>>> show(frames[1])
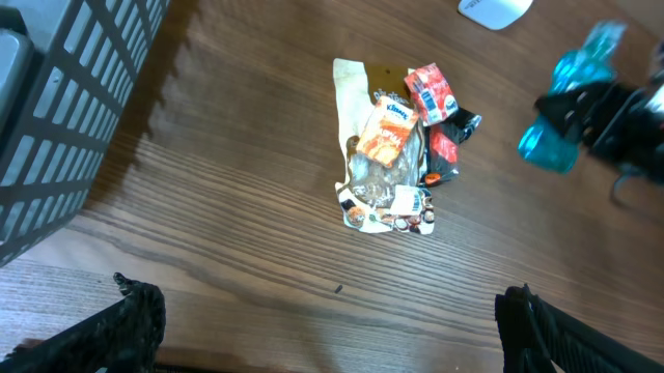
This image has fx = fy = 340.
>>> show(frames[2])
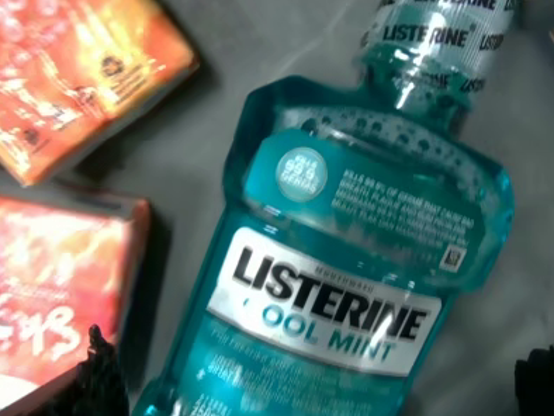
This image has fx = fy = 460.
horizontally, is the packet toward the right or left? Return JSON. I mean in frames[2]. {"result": "left"}
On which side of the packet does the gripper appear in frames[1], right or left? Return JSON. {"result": "left"}
